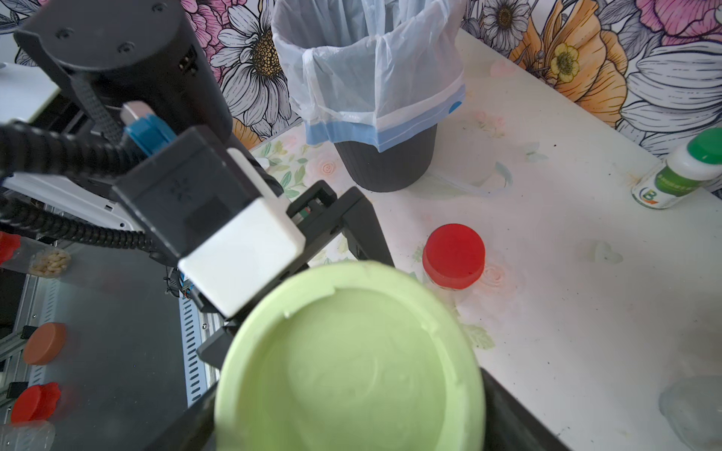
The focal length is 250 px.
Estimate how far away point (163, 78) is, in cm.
11.6
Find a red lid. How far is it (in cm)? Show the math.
Position in the image: (455, 252)
Opposite edges: (423, 252), (484, 259)
Span in pixels = √((484 − 423)² + (259 − 252)²) = 61 px
Real span ≈ 6.7 cm
Depth = focal length × real span / span in pixels = 250 × 6.7 / 61 = 27.5 cm
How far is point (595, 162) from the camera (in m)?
0.422
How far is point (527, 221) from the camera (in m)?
0.413
